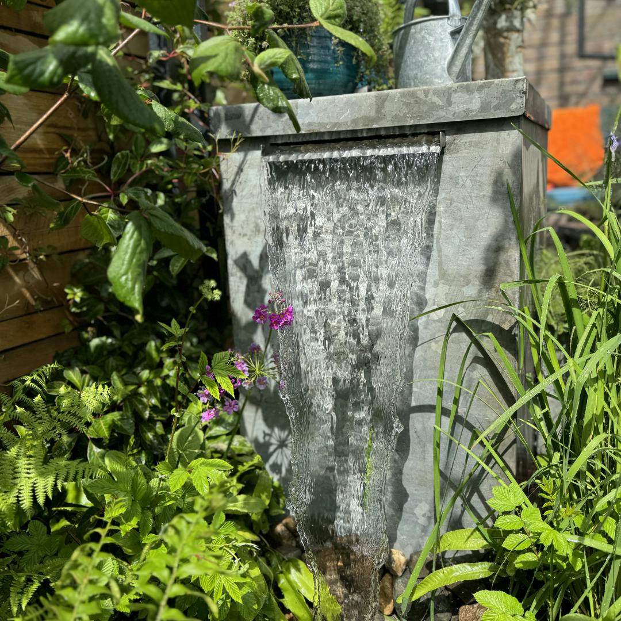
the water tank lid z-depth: 159 cm.
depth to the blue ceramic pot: 174 cm.
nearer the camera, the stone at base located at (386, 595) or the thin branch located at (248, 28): The thin branch.
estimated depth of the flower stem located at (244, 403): 176 cm.
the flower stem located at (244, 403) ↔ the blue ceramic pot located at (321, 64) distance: 69 cm.
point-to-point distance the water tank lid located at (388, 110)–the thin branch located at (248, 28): 38 cm.
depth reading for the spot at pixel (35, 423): 150 cm.
